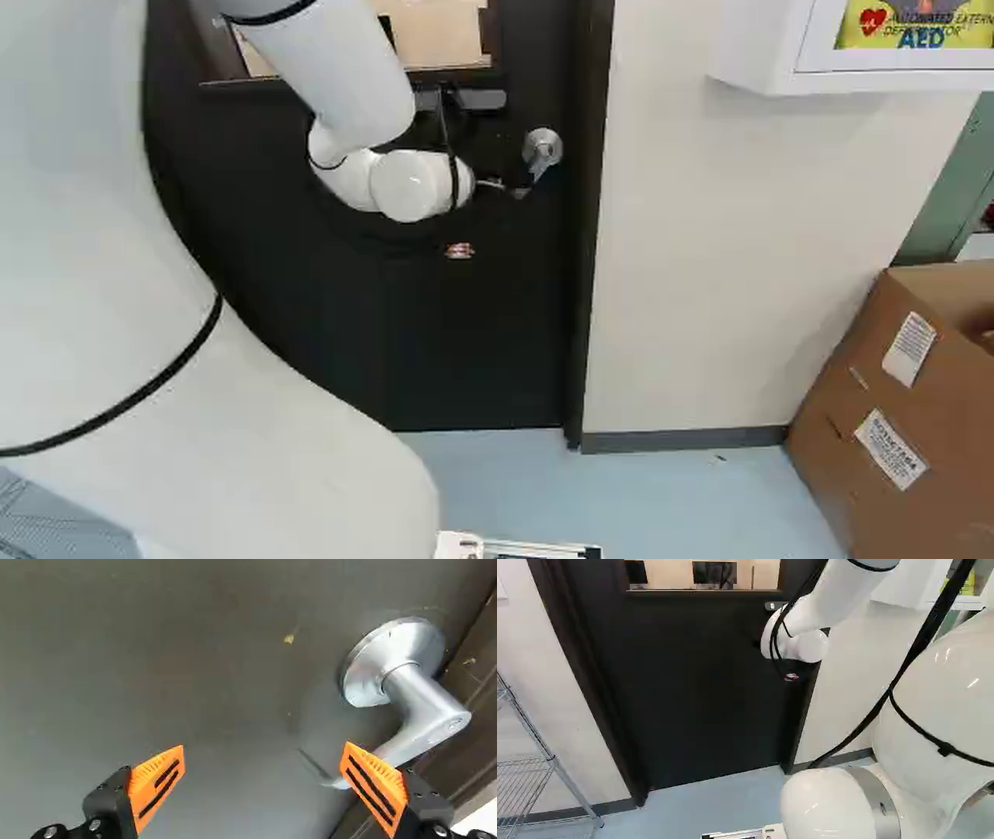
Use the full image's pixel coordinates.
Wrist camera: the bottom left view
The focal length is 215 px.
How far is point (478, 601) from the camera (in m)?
0.160
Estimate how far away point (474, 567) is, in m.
0.142
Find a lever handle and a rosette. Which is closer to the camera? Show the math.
Lever handle: at (431, 718), depth ~ 13.4 cm
Rosette: at (395, 647), depth ~ 16.3 cm
Compare the depths: 13.4 < 16.3
Closer: lever handle
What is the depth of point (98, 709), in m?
0.171
